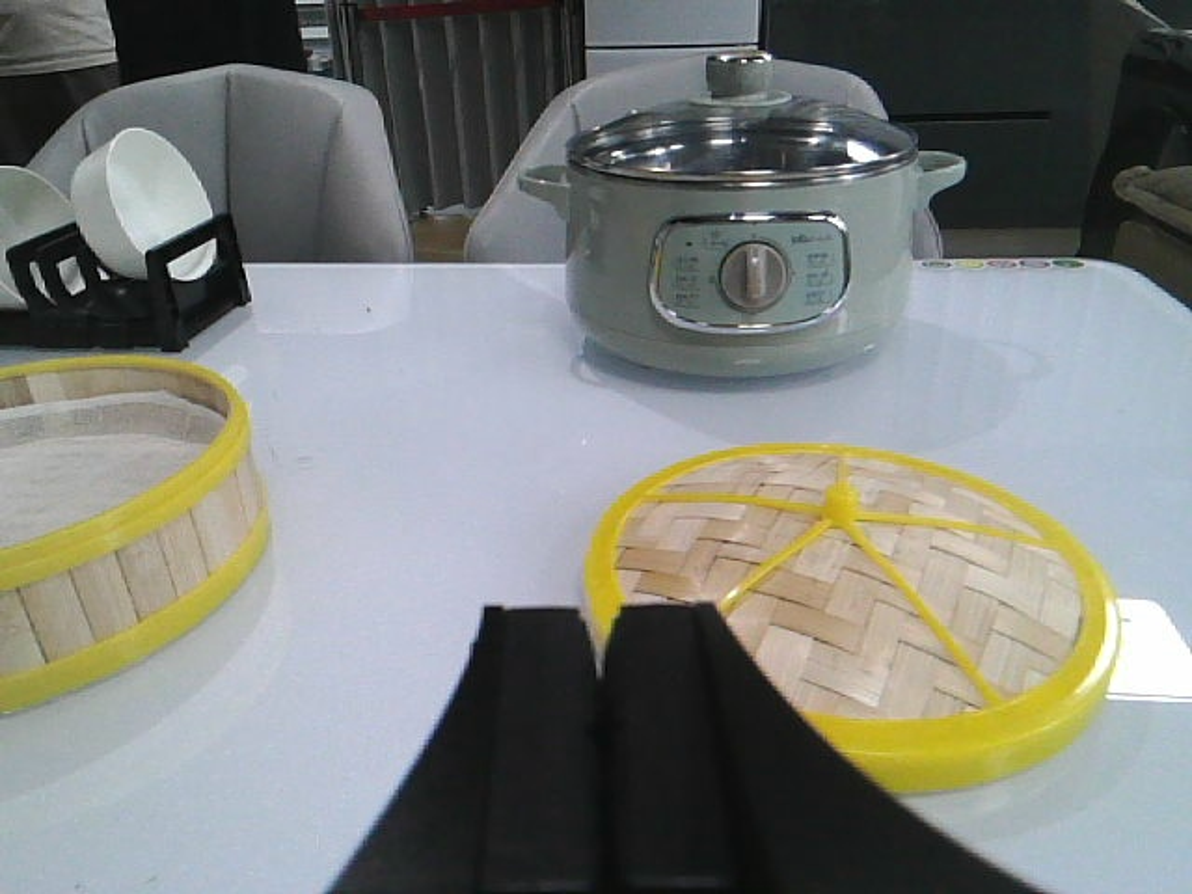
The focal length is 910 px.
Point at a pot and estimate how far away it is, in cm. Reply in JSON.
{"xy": [738, 215], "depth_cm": 53.9}
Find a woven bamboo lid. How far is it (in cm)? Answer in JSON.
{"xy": [928, 615], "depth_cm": 34.7}
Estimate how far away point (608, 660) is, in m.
0.106
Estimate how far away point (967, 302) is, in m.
0.738
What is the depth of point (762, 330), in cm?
55.9
